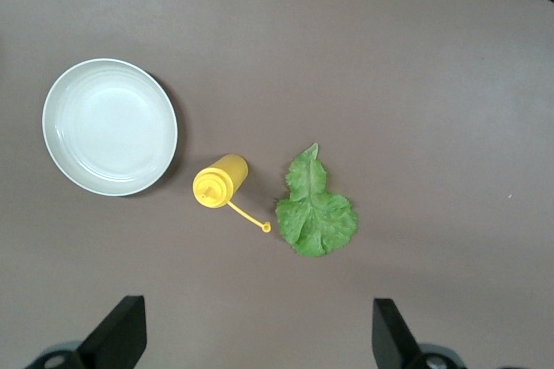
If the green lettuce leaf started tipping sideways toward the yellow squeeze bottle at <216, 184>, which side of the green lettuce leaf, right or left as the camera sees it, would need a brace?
left
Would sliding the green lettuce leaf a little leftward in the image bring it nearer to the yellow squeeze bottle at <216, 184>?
yes
